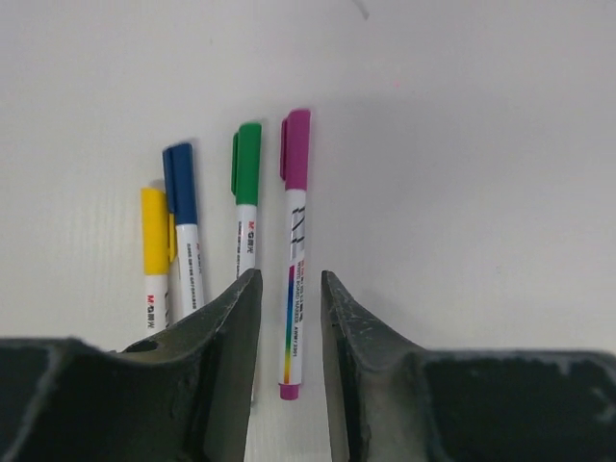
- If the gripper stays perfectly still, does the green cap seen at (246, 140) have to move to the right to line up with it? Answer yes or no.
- yes
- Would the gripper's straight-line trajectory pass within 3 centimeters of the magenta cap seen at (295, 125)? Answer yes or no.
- yes
